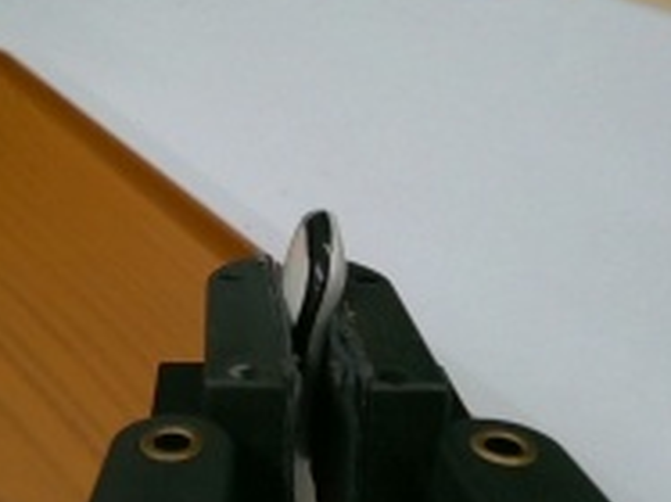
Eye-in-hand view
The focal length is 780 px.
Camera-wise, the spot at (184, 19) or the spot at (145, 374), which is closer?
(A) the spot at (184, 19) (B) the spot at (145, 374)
B
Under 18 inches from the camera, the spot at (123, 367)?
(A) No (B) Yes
B
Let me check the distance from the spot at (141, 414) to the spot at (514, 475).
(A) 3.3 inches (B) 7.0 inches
B
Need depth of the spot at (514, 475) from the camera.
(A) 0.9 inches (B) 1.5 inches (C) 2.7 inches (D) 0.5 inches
C
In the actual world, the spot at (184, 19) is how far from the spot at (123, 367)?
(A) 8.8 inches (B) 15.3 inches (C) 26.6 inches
A
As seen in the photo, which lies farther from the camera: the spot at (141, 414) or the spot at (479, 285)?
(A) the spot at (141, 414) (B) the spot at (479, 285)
B
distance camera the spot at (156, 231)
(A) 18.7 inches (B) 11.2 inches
B
